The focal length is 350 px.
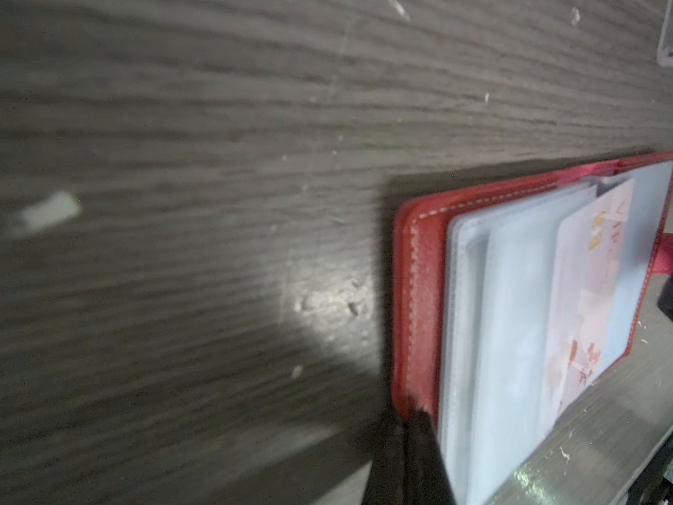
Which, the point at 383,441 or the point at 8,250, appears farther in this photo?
the point at 383,441

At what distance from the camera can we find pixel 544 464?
0.164 m

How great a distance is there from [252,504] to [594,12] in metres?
0.147

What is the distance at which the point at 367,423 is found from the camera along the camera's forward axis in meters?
0.093

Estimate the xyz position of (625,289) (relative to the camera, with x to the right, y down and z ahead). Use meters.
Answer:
(0.119, 0.015, 0.124)

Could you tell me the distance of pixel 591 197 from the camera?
9.3 cm

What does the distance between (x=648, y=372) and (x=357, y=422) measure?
258mm

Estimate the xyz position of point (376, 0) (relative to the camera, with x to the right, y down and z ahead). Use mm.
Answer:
(7, -42, 60)

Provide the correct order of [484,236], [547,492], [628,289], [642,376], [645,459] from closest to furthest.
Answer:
[484,236] < [628,289] < [547,492] < [642,376] < [645,459]

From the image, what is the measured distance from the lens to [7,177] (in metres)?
0.050

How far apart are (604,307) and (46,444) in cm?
15.5

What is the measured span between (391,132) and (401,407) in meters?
0.063

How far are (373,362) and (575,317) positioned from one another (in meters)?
0.076

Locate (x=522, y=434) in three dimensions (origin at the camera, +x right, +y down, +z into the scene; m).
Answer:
(0.063, 0.057, 0.109)

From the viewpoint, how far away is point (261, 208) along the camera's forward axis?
2.49 inches

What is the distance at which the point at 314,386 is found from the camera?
81mm

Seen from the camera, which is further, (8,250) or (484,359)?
(484,359)

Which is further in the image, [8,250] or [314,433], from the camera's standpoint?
[314,433]

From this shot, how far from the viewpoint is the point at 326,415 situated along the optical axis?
85 millimetres

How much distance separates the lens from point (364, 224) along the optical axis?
7.3 cm

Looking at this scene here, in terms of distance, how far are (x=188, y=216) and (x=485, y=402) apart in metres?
0.086

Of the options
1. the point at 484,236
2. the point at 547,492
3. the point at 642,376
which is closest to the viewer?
the point at 484,236

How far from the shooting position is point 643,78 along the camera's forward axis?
4.16 inches
